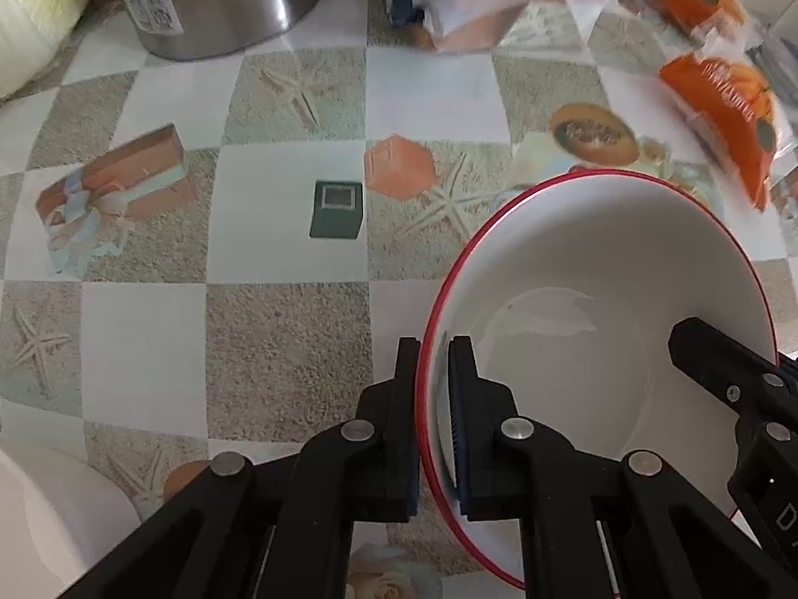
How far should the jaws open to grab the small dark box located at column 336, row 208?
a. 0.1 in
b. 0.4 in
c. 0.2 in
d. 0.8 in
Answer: d
